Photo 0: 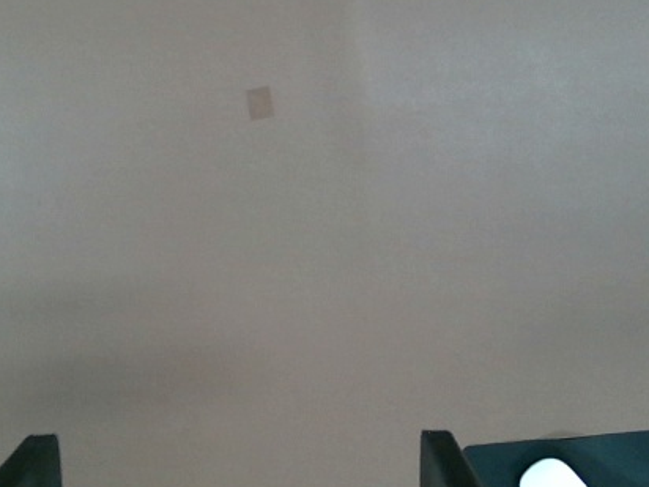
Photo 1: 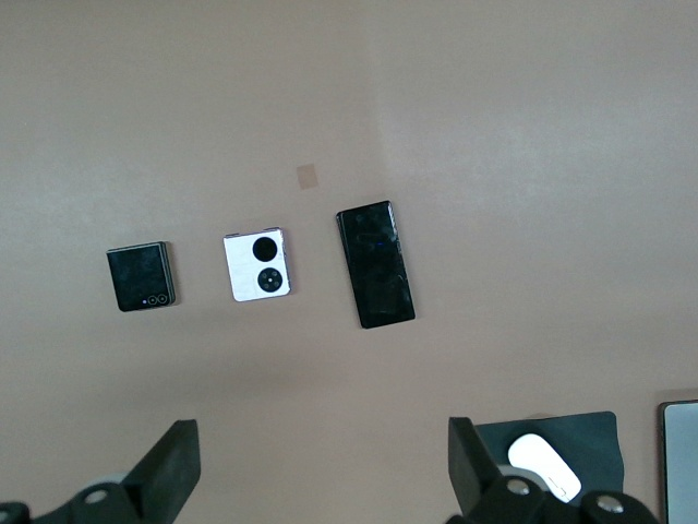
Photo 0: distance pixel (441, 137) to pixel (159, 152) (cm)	27.1
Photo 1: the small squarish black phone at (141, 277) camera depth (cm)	54.4
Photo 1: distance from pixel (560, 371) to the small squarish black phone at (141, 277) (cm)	56.3
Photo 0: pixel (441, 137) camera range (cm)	59.1
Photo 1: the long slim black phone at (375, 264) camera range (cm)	54.4
